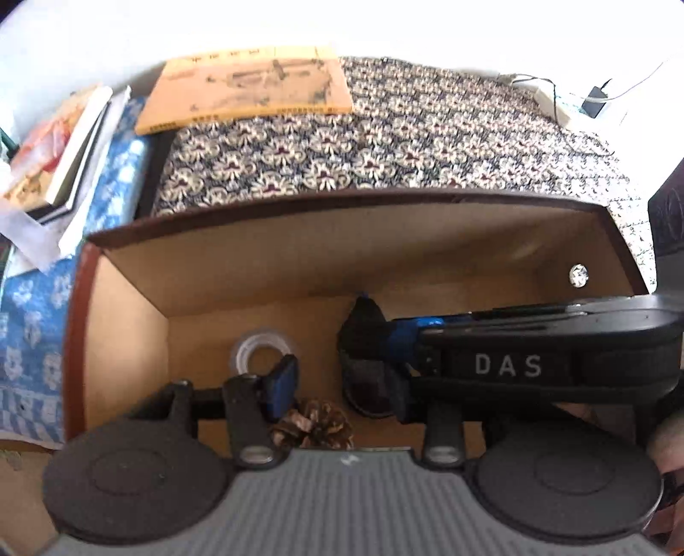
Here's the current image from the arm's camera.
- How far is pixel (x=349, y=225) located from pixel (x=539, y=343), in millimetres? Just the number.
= 102
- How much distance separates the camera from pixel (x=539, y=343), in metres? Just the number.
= 0.067
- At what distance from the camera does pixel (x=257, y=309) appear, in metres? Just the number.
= 0.205
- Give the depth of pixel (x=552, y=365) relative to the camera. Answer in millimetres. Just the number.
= 64
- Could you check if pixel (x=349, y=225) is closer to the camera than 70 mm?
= no
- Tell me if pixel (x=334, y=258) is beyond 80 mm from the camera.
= yes
